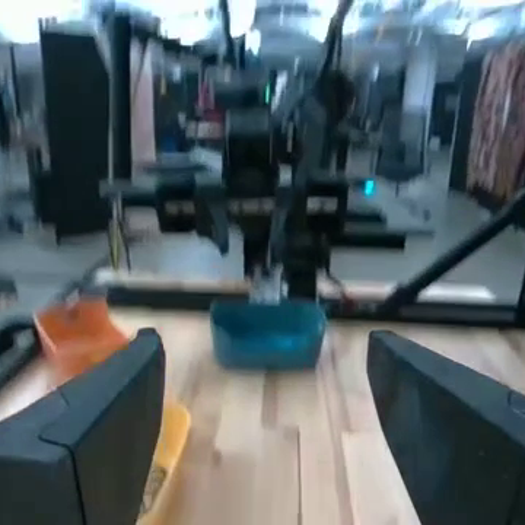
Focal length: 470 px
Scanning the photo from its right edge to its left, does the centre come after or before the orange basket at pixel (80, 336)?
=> before
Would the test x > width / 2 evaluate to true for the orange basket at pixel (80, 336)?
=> no
